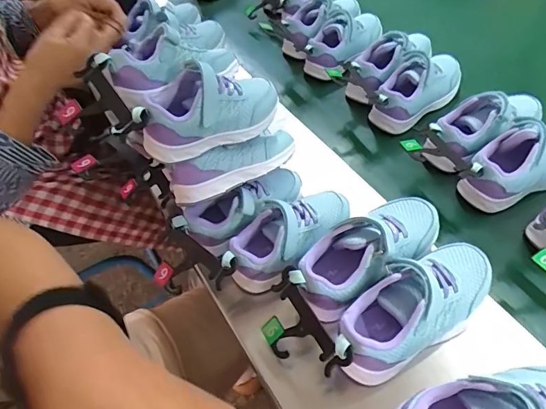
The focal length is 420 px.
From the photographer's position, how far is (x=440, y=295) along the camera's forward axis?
1.243 feet

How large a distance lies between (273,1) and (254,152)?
1.480 ft

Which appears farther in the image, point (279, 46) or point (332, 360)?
point (279, 46)

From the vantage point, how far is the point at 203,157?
1.436ft

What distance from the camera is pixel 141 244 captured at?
0.840 metres

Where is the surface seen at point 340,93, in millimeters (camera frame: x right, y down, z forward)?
(113, -185, 691)

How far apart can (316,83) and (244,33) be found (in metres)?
0.242

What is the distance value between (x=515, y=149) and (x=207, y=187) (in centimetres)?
37.6

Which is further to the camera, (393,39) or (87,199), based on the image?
(87,199)

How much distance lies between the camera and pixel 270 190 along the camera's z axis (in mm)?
494

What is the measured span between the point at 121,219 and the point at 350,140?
444 mm

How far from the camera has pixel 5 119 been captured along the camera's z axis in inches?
23.99

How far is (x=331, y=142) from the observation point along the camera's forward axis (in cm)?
65.2

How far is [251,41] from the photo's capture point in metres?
0.855

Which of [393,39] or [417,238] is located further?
[393,39]

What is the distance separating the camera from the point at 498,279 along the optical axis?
0.496 meters

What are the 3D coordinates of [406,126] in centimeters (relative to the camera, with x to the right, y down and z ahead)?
(19.6, -11.5, 61.1)

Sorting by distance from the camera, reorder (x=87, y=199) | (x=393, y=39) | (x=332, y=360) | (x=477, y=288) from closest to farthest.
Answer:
(x=332, y=360) → (x=477, y=288) → (x=393, y=39) → (x=87, y=199)

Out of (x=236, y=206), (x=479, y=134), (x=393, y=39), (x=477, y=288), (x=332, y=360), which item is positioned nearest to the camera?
(x=332, y=360)

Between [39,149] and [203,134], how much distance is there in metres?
0.361

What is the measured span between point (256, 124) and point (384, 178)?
23.7 cm

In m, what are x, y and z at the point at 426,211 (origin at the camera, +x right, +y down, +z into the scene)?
(0.169, 0.008, 0.456)

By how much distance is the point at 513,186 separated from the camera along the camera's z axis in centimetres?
49.0
